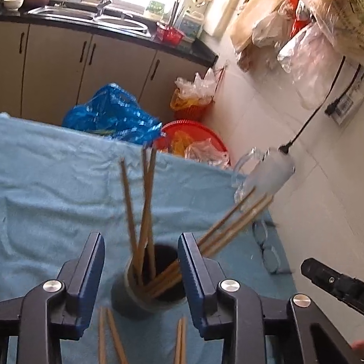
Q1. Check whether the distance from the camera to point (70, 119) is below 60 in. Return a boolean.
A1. True

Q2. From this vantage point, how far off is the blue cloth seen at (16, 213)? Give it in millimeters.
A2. Around 312 mm.

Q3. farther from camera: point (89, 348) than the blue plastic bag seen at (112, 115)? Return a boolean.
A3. False

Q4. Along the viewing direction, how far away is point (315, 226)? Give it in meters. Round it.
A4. Around 0.60 m.

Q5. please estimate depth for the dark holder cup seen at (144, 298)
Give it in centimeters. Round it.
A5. Around 24 cm.

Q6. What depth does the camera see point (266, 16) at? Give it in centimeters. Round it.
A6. Around 74 cm.

